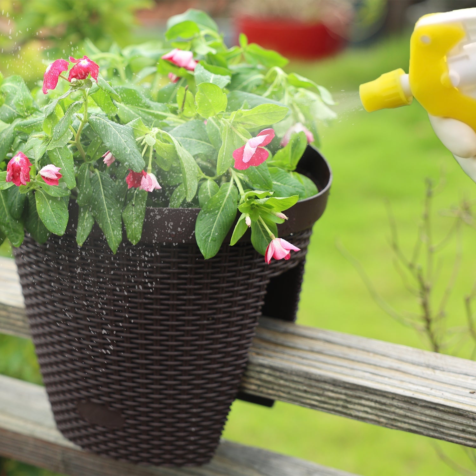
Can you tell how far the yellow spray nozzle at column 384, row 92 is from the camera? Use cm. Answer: 68.9 centimetres
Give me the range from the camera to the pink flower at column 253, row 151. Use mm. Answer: 694 millimetres
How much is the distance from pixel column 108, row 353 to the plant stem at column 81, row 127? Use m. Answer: 0.212 metres
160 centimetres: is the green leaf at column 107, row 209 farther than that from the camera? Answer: no
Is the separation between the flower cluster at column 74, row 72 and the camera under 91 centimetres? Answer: yes
